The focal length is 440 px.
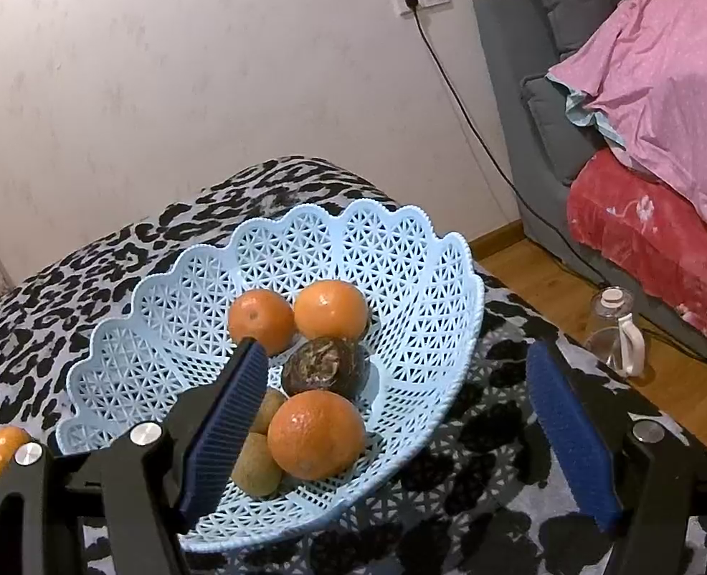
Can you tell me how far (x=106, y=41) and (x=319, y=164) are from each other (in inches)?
35.67

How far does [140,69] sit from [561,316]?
1.37 meters

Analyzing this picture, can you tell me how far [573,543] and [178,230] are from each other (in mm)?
475

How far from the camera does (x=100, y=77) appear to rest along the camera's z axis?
96.9 cm

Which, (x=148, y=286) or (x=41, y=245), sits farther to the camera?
(x=41, y=245)

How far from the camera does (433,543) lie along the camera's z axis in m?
0.14

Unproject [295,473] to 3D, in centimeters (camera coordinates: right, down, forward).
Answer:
(-2.5, 7.6, 16.8)

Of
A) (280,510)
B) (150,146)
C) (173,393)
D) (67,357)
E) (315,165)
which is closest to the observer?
(280,510)

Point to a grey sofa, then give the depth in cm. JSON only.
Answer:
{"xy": [542, 120], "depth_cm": 110.7}

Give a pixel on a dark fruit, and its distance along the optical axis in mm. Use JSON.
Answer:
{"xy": [327, 365], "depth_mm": 202}

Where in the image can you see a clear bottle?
[614,336]

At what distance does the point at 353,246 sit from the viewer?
10.39 inches

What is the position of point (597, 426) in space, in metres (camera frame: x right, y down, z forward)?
(0.047, 0.029, 0.075)

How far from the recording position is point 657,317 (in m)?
0.92

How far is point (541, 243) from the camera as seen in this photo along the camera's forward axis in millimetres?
1392

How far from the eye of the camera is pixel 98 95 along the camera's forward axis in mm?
989

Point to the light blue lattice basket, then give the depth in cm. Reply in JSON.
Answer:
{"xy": [434, 264], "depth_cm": 21.5}

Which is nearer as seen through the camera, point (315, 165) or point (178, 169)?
point (315, 165)

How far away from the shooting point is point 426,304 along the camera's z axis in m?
0.22

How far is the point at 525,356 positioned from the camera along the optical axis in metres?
0.20

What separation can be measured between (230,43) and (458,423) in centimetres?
116.3
